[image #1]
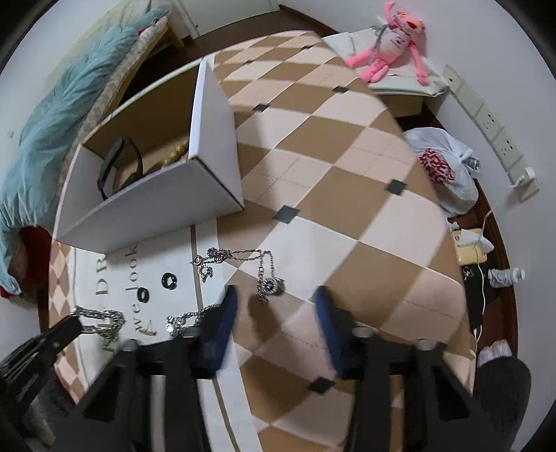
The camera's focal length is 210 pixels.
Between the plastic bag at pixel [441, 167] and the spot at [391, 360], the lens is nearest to the spot at [391, 360].
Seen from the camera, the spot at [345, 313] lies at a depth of 9 centimeters.
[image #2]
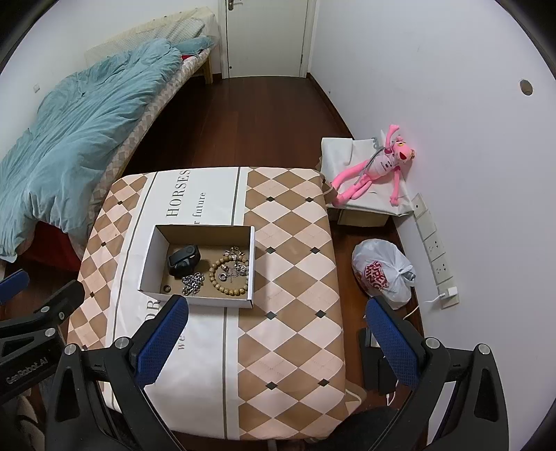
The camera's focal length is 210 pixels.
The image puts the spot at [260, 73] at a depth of 185 centimeters.
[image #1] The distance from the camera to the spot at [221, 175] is 12 centimeters.
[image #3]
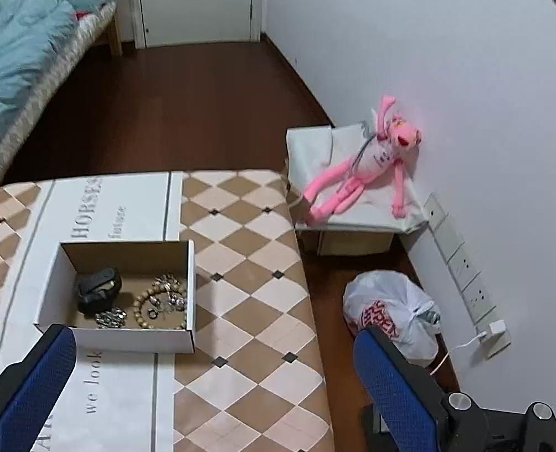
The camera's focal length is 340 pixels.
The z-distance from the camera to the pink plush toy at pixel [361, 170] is 96 centimeters.
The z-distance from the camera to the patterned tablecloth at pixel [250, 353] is 39 centimeters.
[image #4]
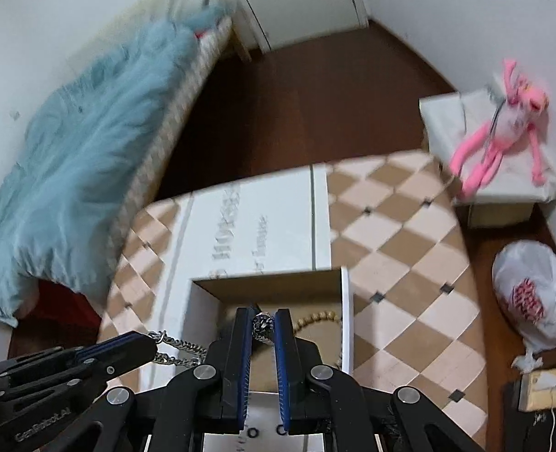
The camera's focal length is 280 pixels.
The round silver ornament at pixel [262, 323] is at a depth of 13 centimeters.
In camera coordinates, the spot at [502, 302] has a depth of 52 centimeters.
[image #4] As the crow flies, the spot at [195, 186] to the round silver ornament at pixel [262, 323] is 123 centimeters.
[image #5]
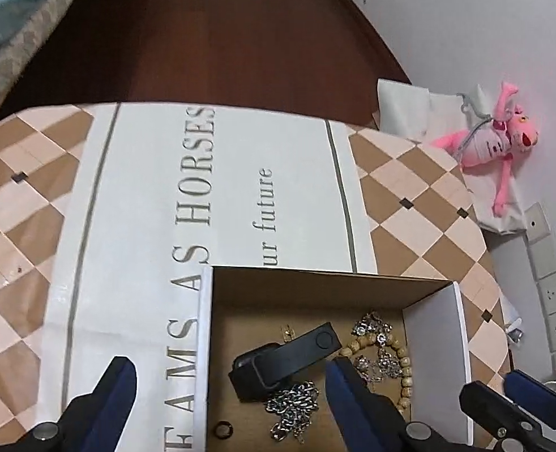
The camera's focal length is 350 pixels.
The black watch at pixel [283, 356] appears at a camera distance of 19 centimeters.
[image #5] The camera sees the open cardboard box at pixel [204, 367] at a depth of 16 centimeters.
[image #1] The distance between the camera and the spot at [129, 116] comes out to 15 centimeters.
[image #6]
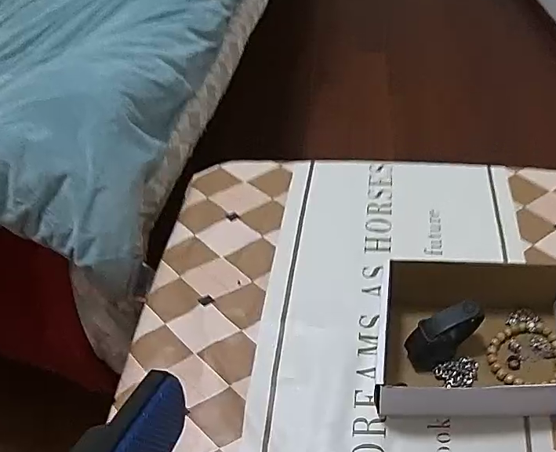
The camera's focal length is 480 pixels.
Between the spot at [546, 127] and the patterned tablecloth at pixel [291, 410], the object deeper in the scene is the spot at [546, 127].
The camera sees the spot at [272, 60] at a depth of 174 centimeters.
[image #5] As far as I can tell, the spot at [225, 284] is 21 centimeters from the camera.
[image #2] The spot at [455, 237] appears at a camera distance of 51 centimeters.
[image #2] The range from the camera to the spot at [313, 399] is 27 centimeters.
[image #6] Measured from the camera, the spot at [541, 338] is 40 centimeters away.
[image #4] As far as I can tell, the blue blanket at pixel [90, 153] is 55 centimeters from the camera.
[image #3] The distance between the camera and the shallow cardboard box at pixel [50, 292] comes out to 33 centimeters.
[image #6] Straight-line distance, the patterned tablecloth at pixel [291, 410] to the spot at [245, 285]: 15 centimeters.
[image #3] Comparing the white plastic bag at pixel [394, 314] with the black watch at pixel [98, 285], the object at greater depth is the white plastic bag.
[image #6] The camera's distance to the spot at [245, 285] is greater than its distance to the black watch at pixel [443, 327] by 13 centimeters.
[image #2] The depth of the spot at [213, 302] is 30 centimeters.
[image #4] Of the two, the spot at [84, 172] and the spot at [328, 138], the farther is the spot at [328, 138].
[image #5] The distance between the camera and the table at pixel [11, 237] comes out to 23 centimeters.
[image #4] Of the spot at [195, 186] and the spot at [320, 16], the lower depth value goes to the spot at [195, 186].
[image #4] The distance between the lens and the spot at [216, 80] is 200 centimeters.
